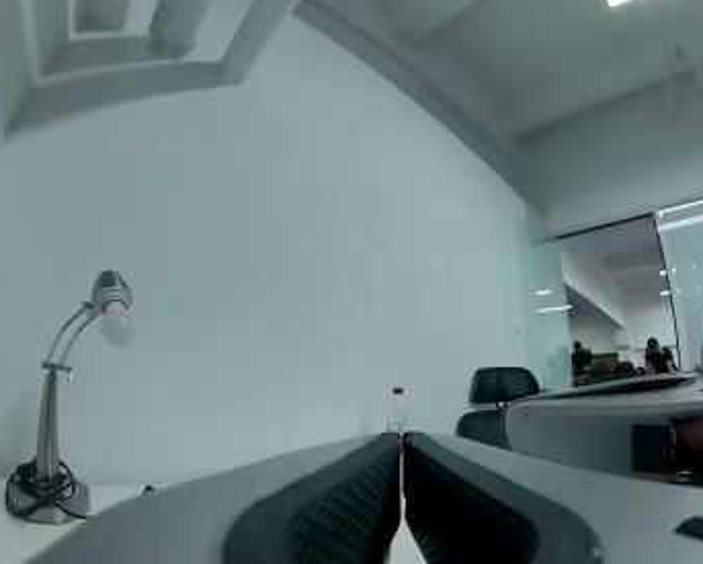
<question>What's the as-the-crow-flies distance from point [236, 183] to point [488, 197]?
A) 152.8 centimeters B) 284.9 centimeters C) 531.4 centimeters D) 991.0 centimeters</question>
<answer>A) 152.8 centimeters</answer>
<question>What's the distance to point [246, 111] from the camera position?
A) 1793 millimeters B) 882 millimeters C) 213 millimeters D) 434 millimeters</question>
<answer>B) 882 millimeters</answer>
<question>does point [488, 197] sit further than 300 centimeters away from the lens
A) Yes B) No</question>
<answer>B) No</answer>
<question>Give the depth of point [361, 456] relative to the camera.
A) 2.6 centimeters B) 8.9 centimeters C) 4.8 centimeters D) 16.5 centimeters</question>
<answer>B) 8.9 centimeters</answer>
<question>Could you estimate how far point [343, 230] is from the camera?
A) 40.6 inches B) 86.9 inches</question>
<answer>A) 40.6 inches</answer>
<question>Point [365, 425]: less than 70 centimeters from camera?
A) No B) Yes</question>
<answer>A) No</answer>
